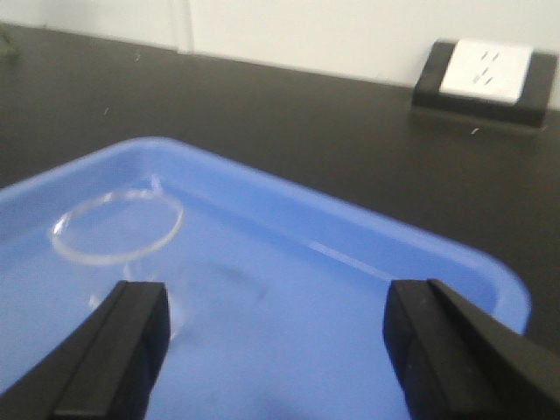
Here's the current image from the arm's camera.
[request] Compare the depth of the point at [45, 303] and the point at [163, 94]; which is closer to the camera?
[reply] the point at [45, 303]
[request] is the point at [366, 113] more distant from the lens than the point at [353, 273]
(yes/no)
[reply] yes
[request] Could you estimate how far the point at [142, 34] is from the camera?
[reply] approximately 0.83 metres
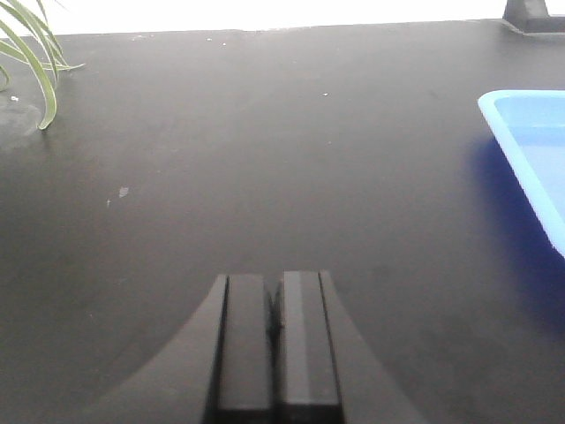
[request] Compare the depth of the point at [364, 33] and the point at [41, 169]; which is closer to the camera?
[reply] the point at [41, 169]
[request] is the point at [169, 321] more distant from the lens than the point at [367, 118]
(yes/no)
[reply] no
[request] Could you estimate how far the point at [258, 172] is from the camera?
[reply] approximately 0.40 metres
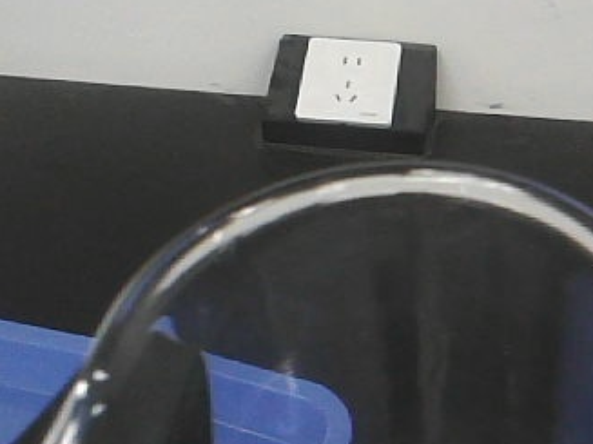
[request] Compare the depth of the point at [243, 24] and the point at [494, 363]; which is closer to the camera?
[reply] the point at [494, 363]
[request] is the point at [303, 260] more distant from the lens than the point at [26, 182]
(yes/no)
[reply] no
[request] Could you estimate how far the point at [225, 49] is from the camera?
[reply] approximately 0.87 metres
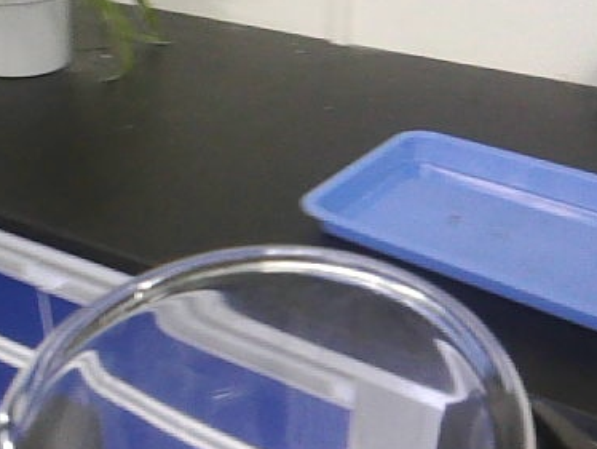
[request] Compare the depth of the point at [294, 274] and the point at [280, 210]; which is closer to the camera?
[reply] the point at [294, 274]
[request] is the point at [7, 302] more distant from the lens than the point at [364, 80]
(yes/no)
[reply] no
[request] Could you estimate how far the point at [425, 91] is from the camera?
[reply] approximately 1.16 metres
